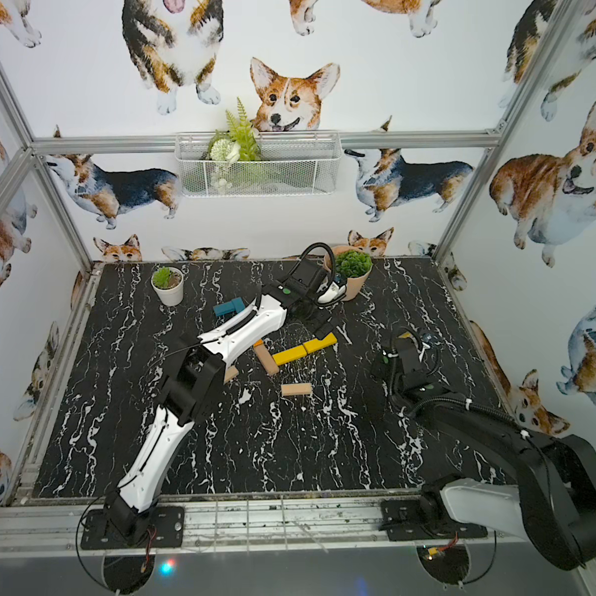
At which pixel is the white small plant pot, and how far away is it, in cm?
(168, 283), 106.7 cm
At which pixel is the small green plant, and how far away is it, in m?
(162, 275), 1.053 m
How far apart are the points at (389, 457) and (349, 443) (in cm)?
9.0
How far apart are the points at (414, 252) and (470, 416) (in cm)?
82.0
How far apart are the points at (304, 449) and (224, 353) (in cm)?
40.9
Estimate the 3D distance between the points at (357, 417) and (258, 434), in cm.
24.5
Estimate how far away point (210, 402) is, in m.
0.593
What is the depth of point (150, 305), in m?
1.131
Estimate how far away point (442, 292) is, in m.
1.157
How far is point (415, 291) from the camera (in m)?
1.160
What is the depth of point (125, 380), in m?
0.969
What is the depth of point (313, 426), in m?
0.887
